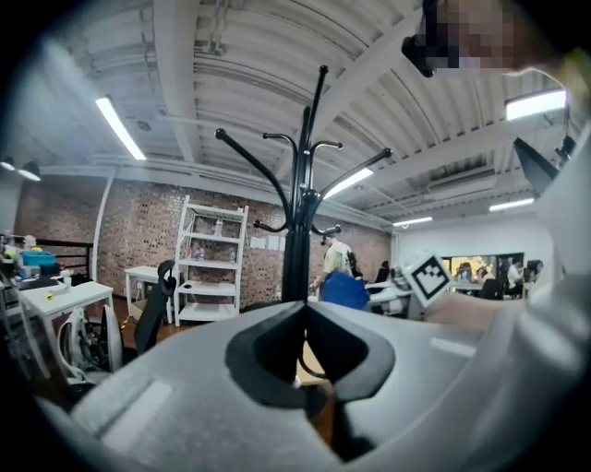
Is the point at [322, 133] farther from the camera than the pole at pixel [296, 241]?
yep

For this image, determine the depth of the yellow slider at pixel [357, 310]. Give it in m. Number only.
not in view

